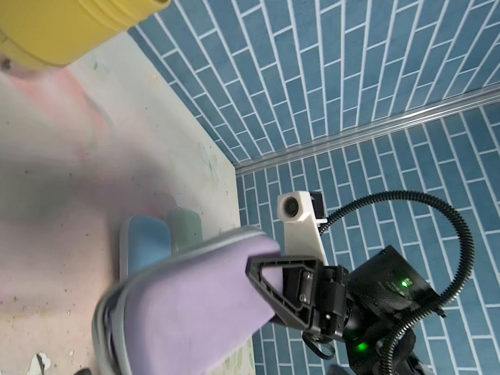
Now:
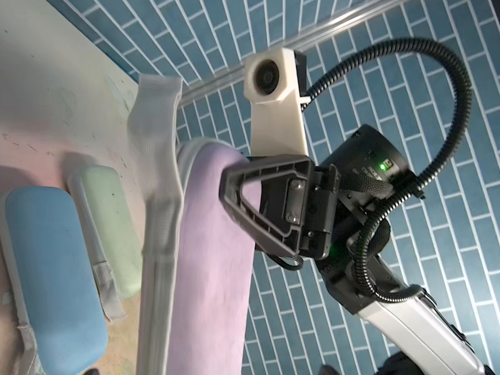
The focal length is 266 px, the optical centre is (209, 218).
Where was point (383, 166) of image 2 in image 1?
moved
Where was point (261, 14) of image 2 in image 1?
[337, 106]
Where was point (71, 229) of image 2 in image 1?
[164, 253]
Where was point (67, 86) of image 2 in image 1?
[174, 148]
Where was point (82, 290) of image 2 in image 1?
hidden
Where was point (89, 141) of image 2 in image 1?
[181, 190]
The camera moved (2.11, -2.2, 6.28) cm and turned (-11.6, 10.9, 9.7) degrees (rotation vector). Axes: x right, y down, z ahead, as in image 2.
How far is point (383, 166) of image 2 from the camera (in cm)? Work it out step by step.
In image 1: it moved, so can't triangulate
Depth ≈ 22.9 cm
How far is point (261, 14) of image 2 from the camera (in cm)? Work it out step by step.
In image 1: (337, 106)
Lens distortion: small, but non-square pixels can throw off triangulation
Depth ≈ 60.6 cm
